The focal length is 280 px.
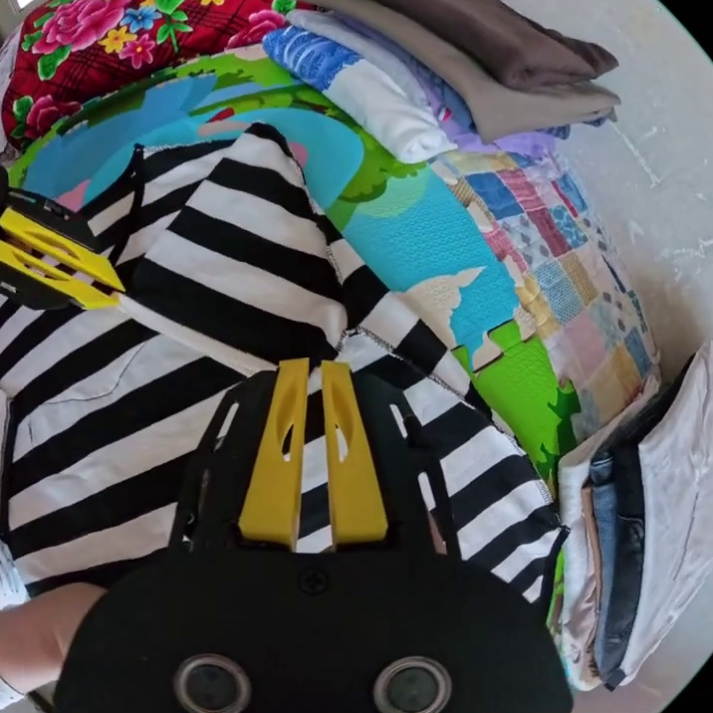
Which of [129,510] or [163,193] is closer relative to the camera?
[129,510]

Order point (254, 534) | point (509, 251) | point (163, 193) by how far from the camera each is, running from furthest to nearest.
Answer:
point (509, 251) → point (163, 193) → point (254, 534)

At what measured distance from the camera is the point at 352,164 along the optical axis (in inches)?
13.06

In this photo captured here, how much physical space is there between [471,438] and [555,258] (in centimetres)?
33.3

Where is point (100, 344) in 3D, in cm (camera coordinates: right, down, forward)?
(-26.5, -1.6, 21.5)

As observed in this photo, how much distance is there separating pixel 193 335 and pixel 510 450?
35.0 centimetres

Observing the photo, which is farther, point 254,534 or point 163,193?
point 163,193

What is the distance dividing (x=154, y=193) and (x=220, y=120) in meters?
0.174

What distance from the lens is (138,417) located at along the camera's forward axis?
8.24 inches

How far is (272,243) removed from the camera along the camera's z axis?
0.903 ft

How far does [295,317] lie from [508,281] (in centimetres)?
27.8

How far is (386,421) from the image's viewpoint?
8.8 centimetres

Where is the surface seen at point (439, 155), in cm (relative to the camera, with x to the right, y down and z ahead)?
(13.9, -31.1, 37.3)

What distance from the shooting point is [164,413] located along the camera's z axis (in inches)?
8.51

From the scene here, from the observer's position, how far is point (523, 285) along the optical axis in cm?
34.9

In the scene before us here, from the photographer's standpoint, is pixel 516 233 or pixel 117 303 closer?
pixel 117 303

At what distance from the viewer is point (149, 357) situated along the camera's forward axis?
22.5cm

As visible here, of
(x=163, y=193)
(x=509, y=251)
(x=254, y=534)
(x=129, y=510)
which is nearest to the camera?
(x=254, y=534)

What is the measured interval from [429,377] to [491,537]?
0.640ft

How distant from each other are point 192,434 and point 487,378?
12.18 inches

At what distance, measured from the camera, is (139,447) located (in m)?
0.202

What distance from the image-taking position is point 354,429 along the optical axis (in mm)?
85

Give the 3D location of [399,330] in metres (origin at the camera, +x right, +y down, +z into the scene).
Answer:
(0.042, -0.026, 0.275)
